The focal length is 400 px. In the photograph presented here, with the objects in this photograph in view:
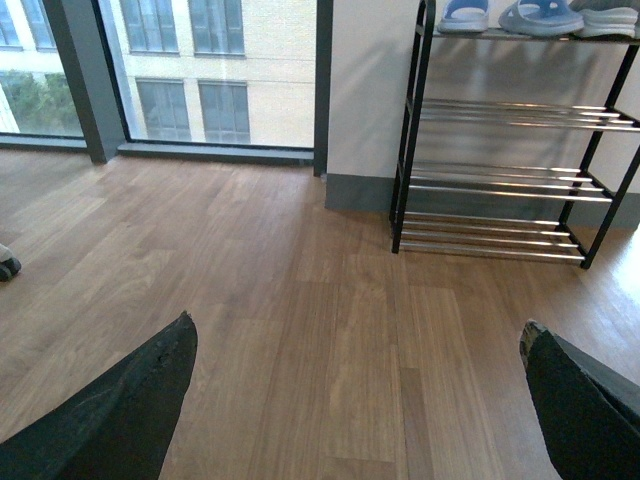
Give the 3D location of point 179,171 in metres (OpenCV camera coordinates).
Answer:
(-0.546, -0.290, 1.552)

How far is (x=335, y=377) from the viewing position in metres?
0.713

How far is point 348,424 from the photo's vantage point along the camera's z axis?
637 mm

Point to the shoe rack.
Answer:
(408, 130)

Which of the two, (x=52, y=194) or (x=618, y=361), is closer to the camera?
(x=618, y=361)

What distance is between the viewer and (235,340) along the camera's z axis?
0.786m

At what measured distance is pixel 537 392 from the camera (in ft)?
0.294

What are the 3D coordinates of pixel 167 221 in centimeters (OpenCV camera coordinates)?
(-46.0, -7.4, 120.4)

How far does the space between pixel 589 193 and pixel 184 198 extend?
1223 millimetres

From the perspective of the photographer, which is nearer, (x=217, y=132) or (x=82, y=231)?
(x=82, y=231)

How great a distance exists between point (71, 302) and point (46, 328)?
8.2 cm

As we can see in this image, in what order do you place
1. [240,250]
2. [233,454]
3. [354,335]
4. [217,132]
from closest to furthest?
[233,454] < [354,335] < [240,250] < [217,132]

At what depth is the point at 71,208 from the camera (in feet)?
4.153

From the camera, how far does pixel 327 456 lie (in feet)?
1.948

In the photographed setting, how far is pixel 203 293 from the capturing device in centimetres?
90.8

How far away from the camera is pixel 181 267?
997mm

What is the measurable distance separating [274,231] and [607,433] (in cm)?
110.7

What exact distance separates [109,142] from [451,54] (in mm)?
1341
